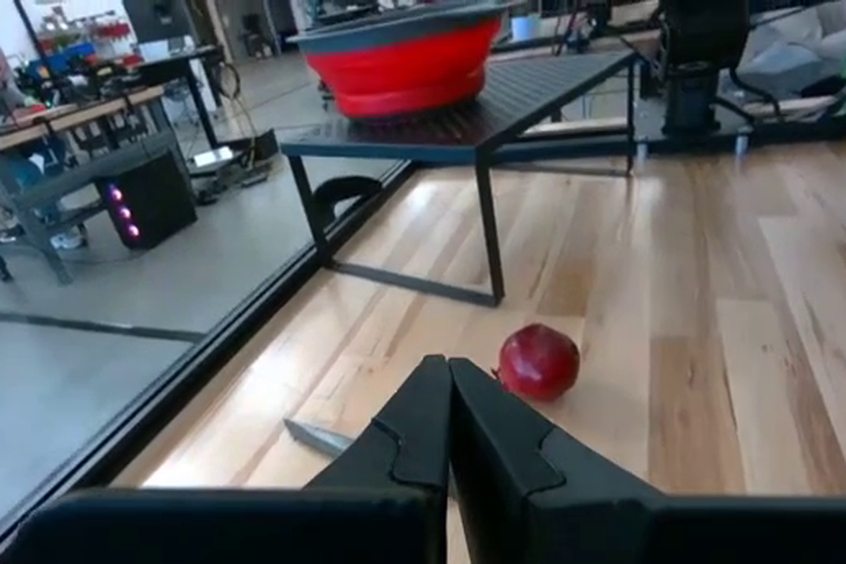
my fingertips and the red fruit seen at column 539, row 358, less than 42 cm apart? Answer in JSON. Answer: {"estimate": true}
